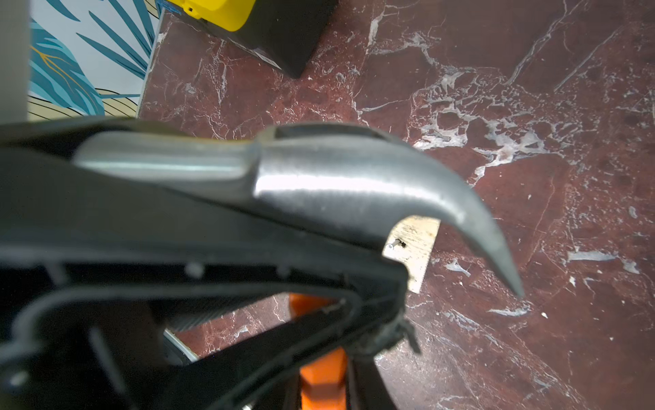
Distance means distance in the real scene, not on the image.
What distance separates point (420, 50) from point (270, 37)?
7.19 inches

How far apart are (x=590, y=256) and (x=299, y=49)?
38.6cm

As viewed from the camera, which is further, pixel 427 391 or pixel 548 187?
pixel 427 391

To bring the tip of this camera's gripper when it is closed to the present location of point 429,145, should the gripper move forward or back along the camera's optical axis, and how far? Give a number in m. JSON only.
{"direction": "forward", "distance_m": 0.181}

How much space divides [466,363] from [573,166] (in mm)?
218

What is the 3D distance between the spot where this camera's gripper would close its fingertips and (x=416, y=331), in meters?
0.23

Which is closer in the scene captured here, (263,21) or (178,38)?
(263,21)

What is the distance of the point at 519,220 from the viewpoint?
240mm

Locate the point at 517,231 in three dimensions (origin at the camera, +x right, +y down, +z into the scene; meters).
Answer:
(0.205, 0.029, 0.241)

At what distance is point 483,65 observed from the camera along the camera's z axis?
0.26 m

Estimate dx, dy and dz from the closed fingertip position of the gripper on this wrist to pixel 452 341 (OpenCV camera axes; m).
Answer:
(0.146, 0.095, 0.163)

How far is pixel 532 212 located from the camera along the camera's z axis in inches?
9.33

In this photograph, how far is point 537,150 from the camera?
9.36 inches

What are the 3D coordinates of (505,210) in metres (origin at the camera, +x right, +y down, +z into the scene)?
(0.196, 0.009, 0.246)

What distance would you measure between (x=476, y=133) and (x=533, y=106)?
5.5cm

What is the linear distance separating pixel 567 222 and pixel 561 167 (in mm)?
51

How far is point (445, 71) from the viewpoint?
0.27 metres

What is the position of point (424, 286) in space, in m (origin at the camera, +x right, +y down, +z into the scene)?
(0.121, 0.093, 0.271)

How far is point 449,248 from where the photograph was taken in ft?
0.86

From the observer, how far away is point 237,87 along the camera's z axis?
0.39 m

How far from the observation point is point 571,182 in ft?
0.74

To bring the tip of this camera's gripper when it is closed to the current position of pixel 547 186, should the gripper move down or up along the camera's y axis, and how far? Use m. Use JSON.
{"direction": "up", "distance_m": 0.065}

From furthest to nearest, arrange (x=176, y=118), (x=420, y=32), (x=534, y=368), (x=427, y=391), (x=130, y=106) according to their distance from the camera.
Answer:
1. (x=130, y=106)
2. (x=176, y=118)
3. (x=420, y=32)
4. (x=427, y=391)
5. (x=534, y=368)

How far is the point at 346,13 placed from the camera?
325 mm

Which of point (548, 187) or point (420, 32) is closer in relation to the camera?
point (548, 187)

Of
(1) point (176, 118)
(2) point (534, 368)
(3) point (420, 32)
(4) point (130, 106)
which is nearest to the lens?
(2) point (534, 368)

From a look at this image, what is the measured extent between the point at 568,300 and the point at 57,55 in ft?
2.76
